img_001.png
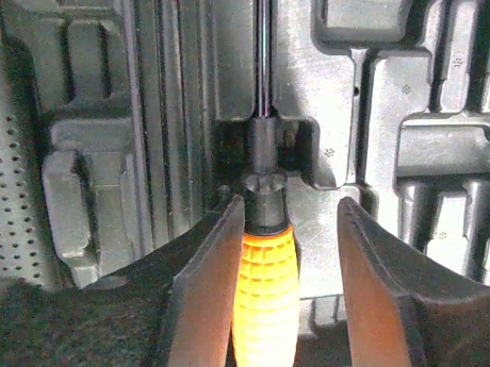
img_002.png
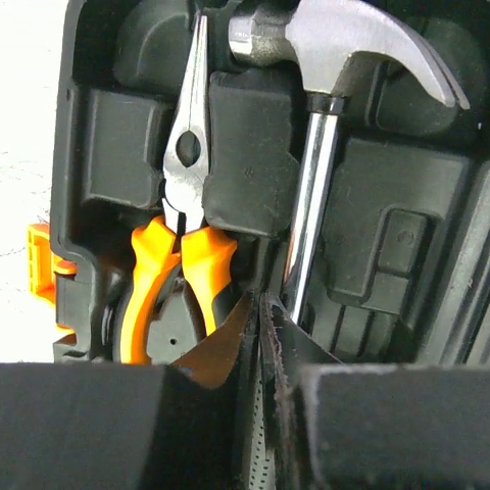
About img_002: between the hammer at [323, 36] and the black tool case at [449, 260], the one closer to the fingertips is the black tool case.
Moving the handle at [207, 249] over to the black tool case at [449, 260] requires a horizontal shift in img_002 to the right.
